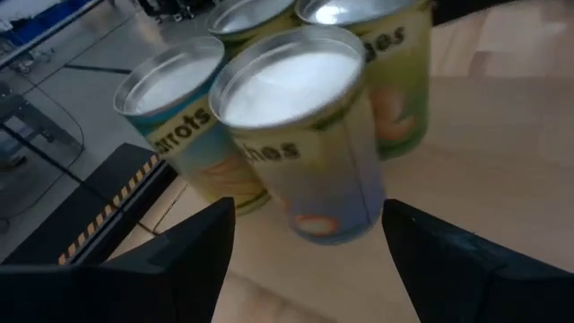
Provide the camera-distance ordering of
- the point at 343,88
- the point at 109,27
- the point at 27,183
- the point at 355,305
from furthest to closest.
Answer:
the point at 109,27 → the point at 27,183 → the point at 355,305 → the point at 343,88

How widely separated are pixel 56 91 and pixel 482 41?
3909 millimetres

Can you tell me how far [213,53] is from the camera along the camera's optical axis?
15.5cm

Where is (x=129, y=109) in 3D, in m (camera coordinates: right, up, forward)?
(-0.082, 0.028, 0.149)

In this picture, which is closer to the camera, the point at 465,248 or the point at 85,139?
the point at 465,248

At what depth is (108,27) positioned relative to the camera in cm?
362.0

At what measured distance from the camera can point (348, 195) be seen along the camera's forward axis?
140mm

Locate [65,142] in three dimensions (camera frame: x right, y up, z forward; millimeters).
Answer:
(-1778, 176, 2280)

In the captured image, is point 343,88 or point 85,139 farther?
point 85,139

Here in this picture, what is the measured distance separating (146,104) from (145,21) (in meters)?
4.350

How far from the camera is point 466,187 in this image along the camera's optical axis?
0.538ft

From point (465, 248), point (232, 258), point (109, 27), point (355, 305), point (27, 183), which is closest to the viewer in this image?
point (465, 248)

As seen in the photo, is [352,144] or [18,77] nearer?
[352,144]

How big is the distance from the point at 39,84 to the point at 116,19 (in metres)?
1.241

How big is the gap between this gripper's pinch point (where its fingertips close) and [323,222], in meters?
0.043

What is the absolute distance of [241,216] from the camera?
20.1cm

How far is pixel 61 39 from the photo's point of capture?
3.632 metres

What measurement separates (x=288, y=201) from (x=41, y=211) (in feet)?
7.775

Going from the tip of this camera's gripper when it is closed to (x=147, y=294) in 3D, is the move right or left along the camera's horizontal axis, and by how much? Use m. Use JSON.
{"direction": "left", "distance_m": 0.035}

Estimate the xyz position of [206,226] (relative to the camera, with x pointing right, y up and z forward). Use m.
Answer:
(-0.022, -0.017, 0.079)

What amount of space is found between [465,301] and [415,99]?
0.125m

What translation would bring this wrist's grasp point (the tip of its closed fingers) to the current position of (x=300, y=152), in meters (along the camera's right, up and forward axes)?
(-0.006, 0.024, 0.001)

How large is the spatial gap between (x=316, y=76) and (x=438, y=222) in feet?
0.214

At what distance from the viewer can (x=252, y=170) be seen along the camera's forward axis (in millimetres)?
181

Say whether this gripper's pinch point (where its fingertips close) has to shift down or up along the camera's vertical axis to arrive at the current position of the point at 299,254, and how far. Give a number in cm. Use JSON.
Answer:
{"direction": "down", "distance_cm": 3.4}

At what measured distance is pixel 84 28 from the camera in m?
3.765

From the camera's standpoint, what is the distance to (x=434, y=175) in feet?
0.573
